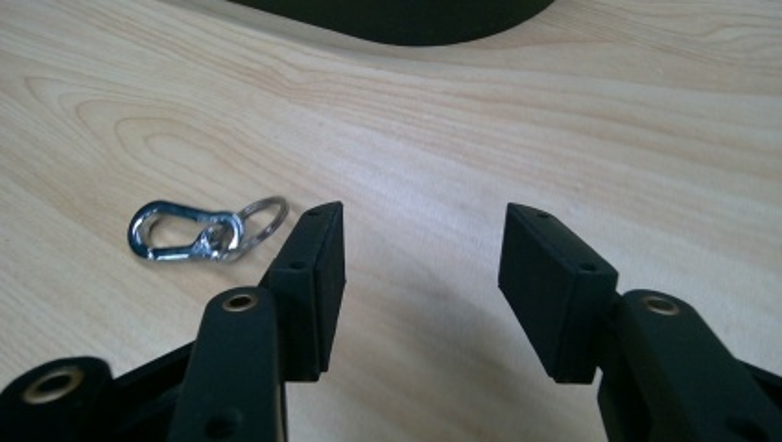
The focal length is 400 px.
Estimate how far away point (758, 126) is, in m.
0.145
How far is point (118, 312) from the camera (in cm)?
14.2
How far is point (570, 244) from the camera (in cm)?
8.0
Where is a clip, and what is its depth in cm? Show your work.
Location: (205, 229)
Opposite edges: (127, 234), (277, 227)
Span in pixels = sqrt((277 - 127)**2 + (234 - 227)**2) = 150 px
Real span ~ 5.6 cm
Depth = focal length * real span / span in pixels = 400 * 5.6 / 150 = 14.9 cm
